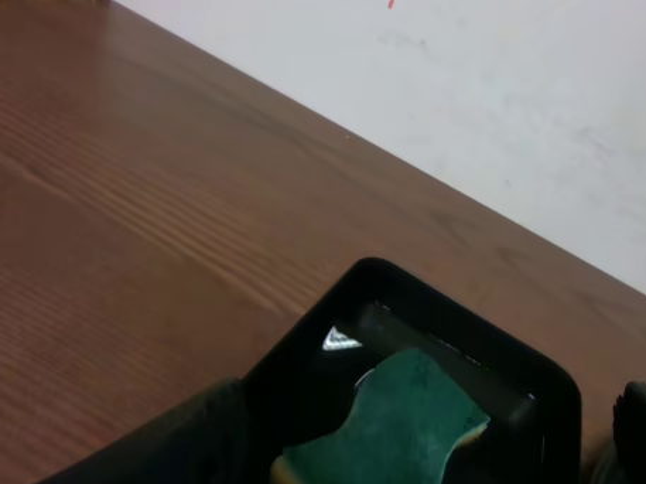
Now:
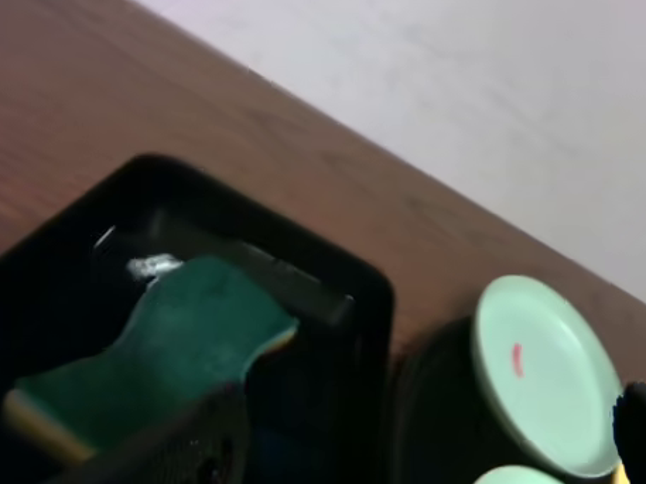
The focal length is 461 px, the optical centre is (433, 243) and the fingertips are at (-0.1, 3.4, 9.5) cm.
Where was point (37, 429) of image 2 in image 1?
out of view
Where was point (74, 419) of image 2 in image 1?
out of view
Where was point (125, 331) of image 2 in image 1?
[350, 415]
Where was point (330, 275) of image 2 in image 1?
[511, 372]
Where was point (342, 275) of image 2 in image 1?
[523, 373]
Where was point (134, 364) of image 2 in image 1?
[360, 445]
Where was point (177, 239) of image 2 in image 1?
[384, 330]
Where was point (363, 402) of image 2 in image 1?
out of view
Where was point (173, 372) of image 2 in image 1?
[389, 456]
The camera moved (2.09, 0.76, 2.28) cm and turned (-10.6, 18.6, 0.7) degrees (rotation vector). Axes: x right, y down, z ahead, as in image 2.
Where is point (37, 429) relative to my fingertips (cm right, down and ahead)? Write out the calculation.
Match in image 1: out of view, so can't triangulate
Estimated depth ≈ 17.4 cm
Right of the camera ≈ -15.2 cm
Down from the camera ≈ 7.1 cm
From the fingertips = (right, down, depth) - fingertips = (-15.2, 7.1, 17.4) - (-0.1, 3.4, 9.5) = (-15.1, 3.7, 7.9) cm
Between the fingers? no
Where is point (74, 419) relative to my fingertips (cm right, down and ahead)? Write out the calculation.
Match in image 1: out of view, so can't triangulate
Estimated depth ≈ 17.7 cm
Right of the camera ≈ -14.0 cm
Down from the camera ≈ 6.9 cm
From the fingertips = (right, down, depth) - fingertips = (-14.0, 6.9, 17.7) - (-0.1, 3.4, 9.5) = (-13.9, 3.5, 8.2) cm
Between the fingers? no
